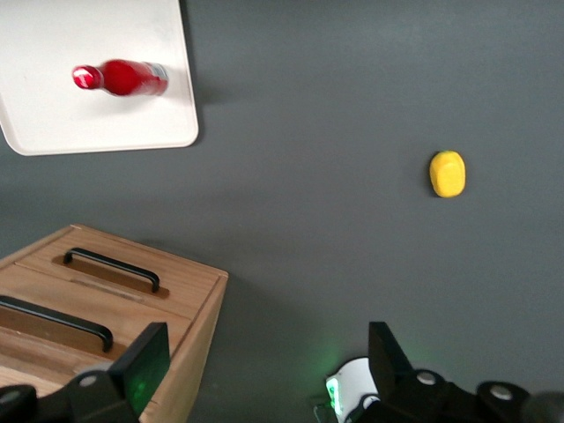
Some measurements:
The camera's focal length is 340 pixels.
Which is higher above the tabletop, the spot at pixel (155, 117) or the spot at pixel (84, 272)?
the spot at pixel (84, 272)
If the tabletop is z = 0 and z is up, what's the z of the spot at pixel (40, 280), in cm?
around 18.3 cm
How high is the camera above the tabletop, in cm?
around 59.9 cm
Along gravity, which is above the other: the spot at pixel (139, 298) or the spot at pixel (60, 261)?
the spot at pixel (139, 298)
